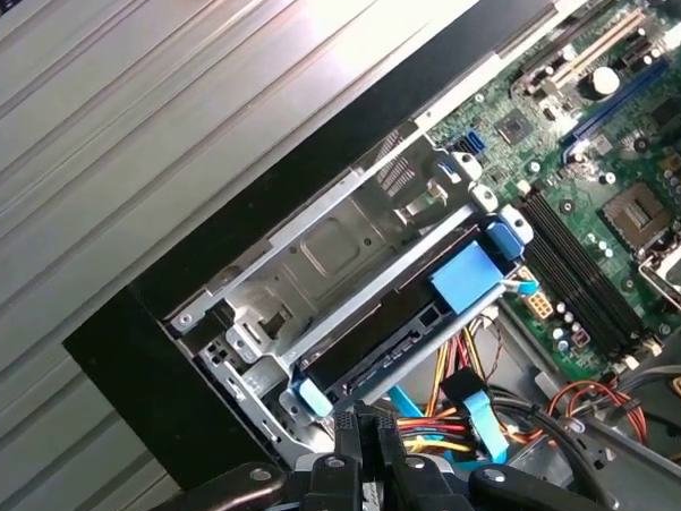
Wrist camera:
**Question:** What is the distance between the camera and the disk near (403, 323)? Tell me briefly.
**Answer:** Looks like 19.5 cm.

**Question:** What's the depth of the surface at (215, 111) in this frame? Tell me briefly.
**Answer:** Roughly 34.8 cm.

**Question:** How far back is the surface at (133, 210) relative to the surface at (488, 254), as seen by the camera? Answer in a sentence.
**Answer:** It's 15.2 cm farther away.

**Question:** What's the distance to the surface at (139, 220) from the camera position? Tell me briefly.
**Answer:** Somewhere near 34.4 cm.

